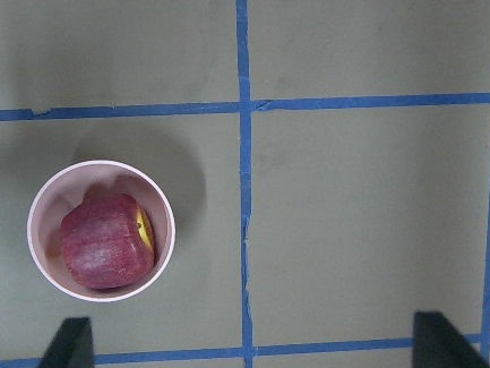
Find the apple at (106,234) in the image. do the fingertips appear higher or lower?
Lower.
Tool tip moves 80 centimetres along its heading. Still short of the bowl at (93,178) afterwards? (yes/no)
No.
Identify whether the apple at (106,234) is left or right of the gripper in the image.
Left.
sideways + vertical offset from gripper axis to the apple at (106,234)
97 millimetres to the left; 47 millimetres down.
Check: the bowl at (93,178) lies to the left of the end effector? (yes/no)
Yes.
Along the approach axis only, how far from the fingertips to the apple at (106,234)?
256 millimetres.
